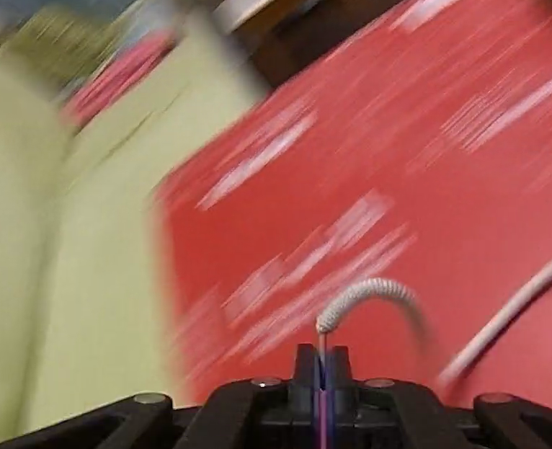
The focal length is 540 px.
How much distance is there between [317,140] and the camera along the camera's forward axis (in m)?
0.382

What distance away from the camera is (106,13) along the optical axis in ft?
7.160

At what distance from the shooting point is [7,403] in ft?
2.628

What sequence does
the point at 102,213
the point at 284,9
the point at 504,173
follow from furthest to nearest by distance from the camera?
1. the point at 284,9
2. the point at 102,213
3. the point at 504,173

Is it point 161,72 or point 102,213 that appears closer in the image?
point 102,213

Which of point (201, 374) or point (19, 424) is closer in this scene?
point (201, 374)

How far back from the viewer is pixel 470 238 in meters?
0.253

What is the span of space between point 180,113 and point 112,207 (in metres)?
0.306

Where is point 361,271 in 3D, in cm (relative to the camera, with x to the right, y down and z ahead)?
(4.5, 2.5, 28.1)

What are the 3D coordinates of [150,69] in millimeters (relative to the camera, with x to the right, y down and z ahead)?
(-428, -521, 1734)

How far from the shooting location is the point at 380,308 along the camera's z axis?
0.259 meters

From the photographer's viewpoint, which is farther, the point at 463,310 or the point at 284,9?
the point at 284,9

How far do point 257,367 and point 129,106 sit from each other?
146.0 centimetres

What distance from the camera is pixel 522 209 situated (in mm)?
245

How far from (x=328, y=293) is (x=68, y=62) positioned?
5.783ft

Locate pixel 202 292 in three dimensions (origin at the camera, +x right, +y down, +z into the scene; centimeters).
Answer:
(-4.8, 4.4, 34.6)

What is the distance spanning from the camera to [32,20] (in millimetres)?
1708

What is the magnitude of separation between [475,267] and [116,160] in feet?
4.074

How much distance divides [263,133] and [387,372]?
9.85 inches

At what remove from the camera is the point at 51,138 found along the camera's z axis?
5.198 ft

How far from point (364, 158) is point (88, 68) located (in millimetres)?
1698

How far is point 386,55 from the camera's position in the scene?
15.91 inches

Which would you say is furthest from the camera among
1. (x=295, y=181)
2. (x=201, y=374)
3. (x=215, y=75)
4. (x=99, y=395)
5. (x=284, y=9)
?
(x=284, y=9)
